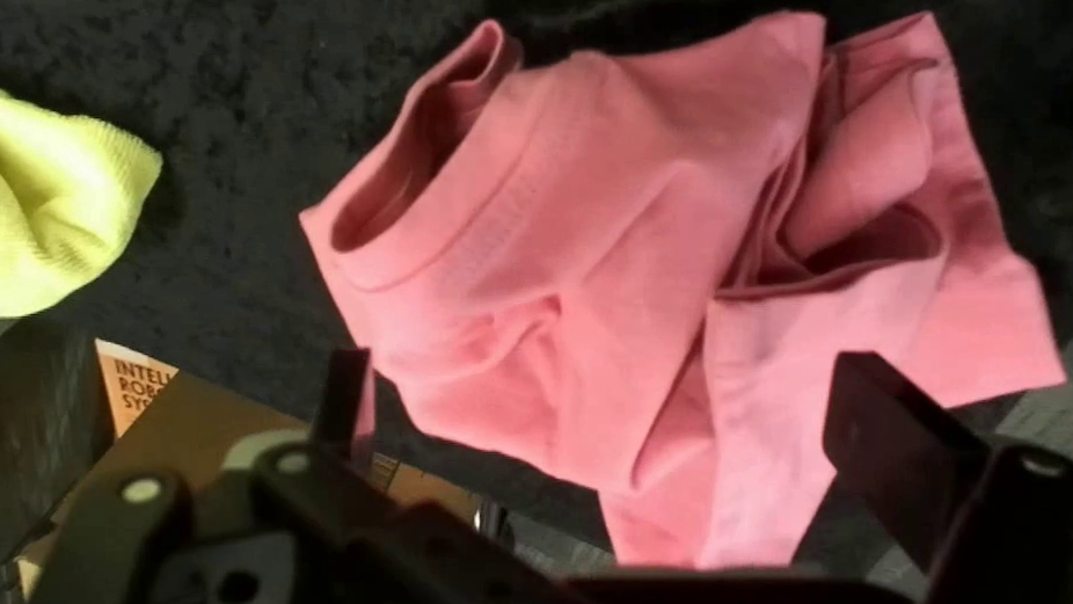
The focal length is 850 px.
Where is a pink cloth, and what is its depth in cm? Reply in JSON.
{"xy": [539, 299], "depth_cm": 22.0}
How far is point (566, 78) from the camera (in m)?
0.19
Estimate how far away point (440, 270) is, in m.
0.20
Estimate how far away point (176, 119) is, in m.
0.29
